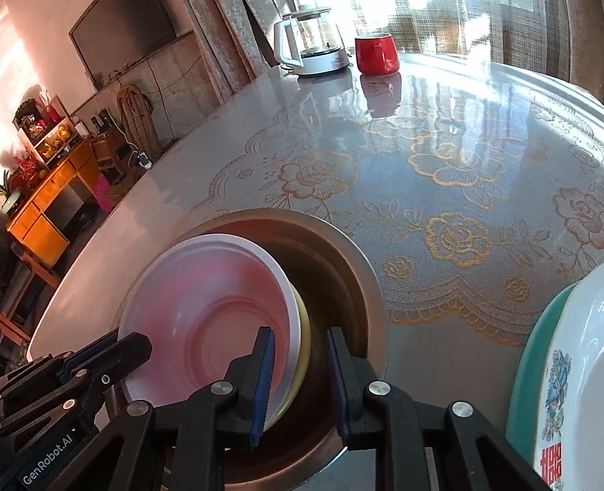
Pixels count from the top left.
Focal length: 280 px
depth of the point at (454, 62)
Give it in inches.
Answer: 20
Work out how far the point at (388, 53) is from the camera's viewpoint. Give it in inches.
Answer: 17
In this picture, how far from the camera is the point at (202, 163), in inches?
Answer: 15
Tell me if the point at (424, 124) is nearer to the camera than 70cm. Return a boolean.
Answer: true
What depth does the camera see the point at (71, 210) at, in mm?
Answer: 2195
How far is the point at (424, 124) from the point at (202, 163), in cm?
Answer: 32
